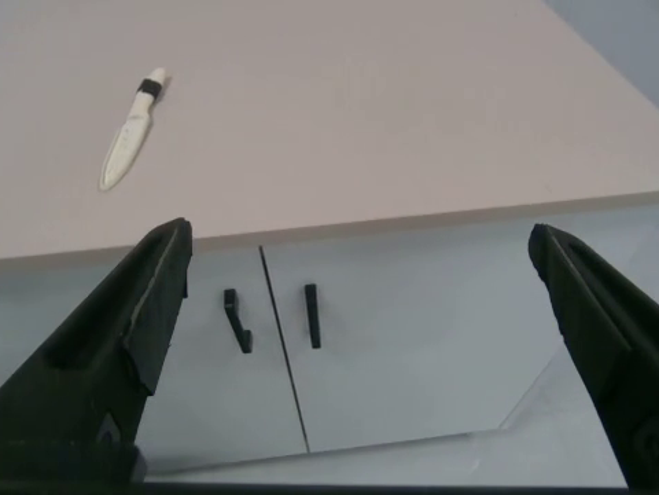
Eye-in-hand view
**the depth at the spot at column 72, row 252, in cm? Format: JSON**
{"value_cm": 35.3}

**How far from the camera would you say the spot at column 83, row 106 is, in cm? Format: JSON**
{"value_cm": 46.4}

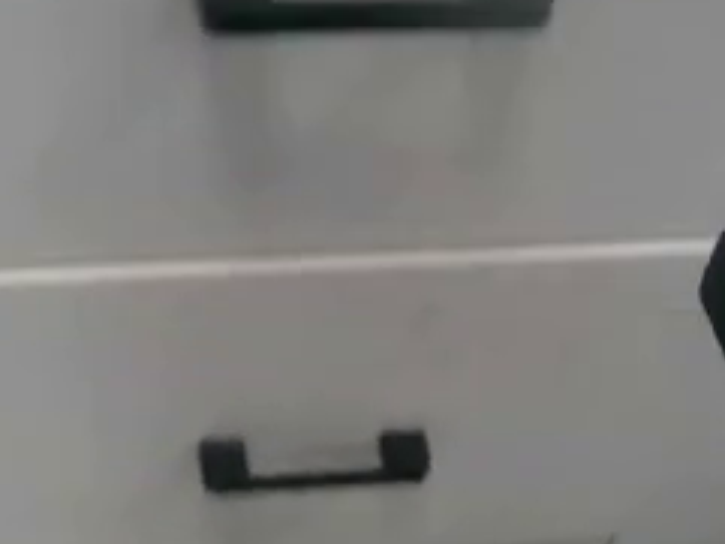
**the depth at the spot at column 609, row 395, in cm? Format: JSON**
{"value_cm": 46.3}

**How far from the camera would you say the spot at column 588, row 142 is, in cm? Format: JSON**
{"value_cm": 35.3}

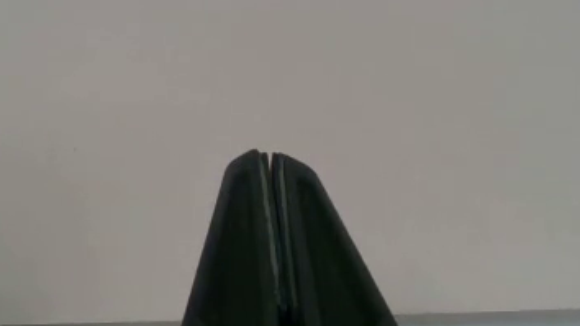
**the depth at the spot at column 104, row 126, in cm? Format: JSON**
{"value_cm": 32.3}

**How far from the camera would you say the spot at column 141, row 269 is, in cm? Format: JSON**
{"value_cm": 27.3}

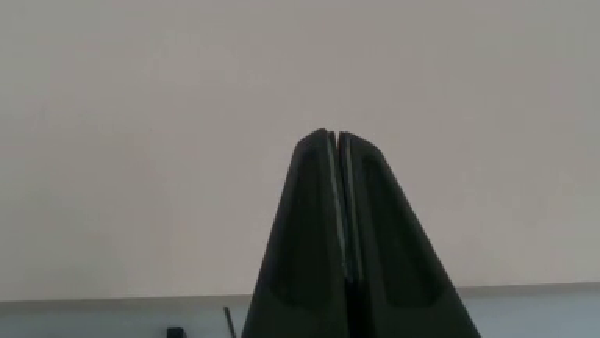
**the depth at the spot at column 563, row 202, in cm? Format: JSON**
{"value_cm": 29.9}

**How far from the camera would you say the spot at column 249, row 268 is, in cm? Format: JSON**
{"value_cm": 27.7}

